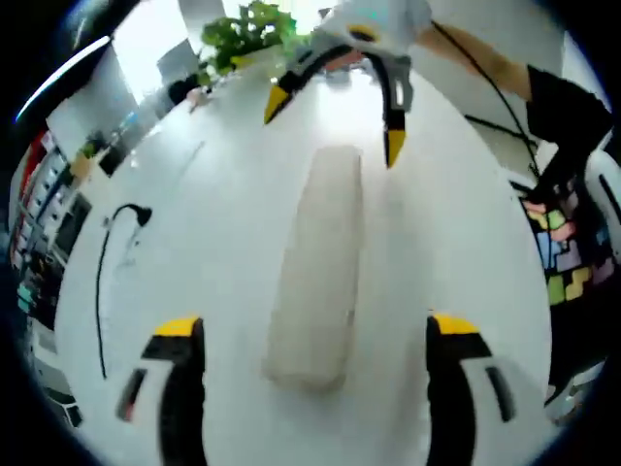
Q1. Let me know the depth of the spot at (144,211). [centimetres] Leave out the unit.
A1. 24.4

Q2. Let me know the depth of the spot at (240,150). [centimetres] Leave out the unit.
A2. 30.6

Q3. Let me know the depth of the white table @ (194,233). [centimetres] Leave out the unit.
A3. 22.1

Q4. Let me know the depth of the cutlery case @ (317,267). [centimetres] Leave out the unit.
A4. 14.9

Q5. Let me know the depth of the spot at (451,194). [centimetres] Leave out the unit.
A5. 20.0

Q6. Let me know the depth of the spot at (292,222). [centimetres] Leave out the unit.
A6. 20.7

